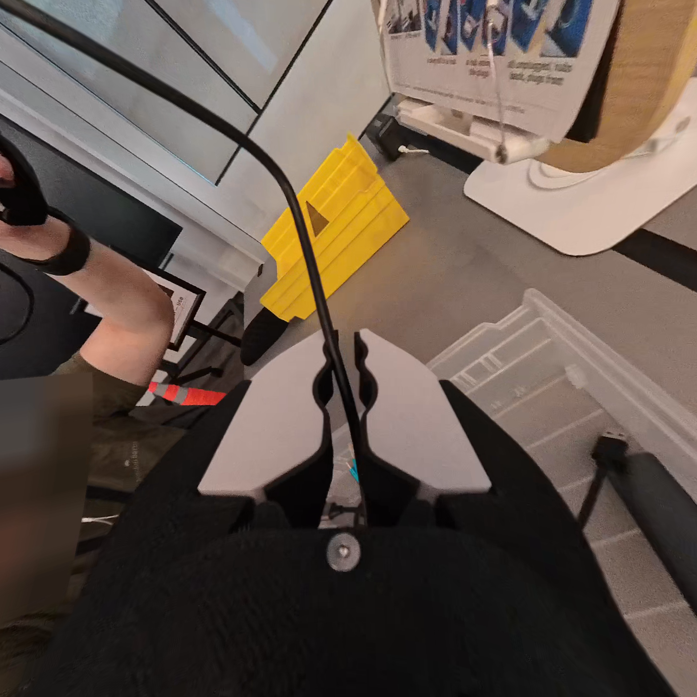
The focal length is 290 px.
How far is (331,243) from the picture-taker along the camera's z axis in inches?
18.18

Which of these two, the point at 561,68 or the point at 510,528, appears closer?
the point at 510,528

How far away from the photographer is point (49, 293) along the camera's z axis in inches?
58.62

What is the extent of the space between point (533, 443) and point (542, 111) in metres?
0.23

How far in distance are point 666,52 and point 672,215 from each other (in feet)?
0.60

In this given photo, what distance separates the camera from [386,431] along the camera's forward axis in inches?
3.07

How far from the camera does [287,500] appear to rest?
69 millimetres

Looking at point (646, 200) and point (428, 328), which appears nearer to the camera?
point (646, 200)

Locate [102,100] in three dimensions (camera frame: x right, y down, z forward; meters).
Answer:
(-1.800, -1.816, 2.137)

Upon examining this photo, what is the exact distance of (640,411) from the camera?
0.15 metres

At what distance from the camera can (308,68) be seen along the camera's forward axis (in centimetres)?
224.2

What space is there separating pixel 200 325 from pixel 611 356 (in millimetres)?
1203

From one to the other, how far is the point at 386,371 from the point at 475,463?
4.0 centimetres

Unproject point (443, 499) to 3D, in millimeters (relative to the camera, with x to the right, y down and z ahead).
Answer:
(20, 32, 63)

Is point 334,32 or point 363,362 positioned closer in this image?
point 363,362

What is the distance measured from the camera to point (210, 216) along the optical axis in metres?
2.61

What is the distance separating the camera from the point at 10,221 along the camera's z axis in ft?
0.69

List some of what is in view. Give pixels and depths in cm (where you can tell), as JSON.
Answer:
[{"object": "yellow bin", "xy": [331, 233], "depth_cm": 44.8}, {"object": "clear plastic bin", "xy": [528, 377]}, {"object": "white stand", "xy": [565, 196], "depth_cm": 29.8}, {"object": "thin black cable", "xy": [306, 245]}, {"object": "grey table", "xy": [452, 264], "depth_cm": 37.3}, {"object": "instruction sheet", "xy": [490, 56], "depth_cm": 18.2}]
